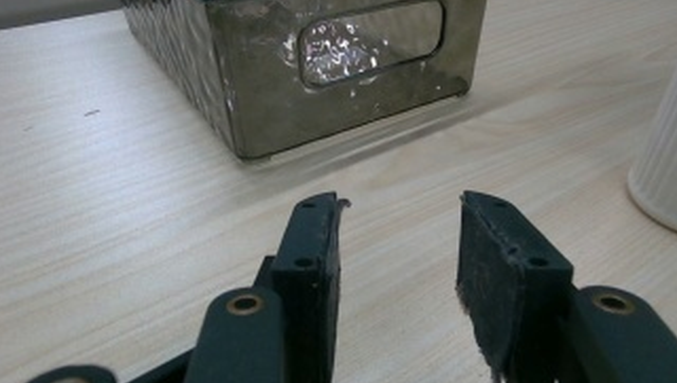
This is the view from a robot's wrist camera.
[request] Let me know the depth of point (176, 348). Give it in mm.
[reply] 151 mm
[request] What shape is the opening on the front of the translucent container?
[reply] A rounded rectangle
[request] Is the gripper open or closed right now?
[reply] It's open
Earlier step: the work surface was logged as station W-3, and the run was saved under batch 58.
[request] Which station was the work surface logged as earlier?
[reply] It was logged as station W-3.
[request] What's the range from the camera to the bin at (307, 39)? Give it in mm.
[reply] 226 mm
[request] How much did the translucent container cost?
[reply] Can't tell from the photo
